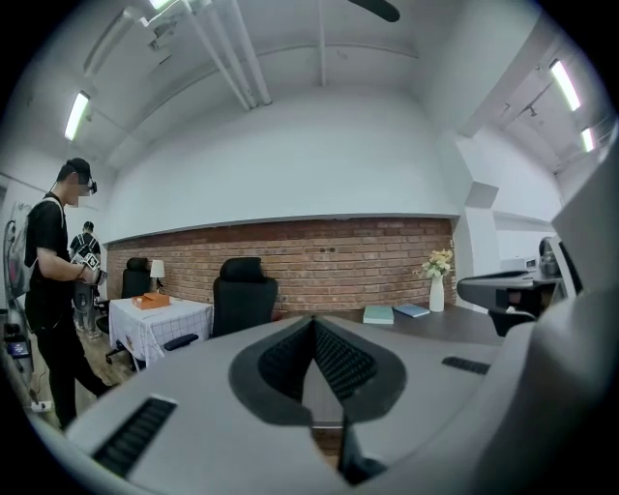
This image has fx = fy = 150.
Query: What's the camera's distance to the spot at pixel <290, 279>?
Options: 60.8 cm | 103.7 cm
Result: 103.7 cm
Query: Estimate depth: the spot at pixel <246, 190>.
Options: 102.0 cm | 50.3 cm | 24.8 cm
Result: 102.0 cm
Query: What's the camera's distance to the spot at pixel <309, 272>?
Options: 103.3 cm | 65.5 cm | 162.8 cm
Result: 103.3 cm
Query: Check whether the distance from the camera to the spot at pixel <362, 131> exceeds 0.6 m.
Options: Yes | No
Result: Yes
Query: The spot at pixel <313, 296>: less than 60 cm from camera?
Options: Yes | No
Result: No
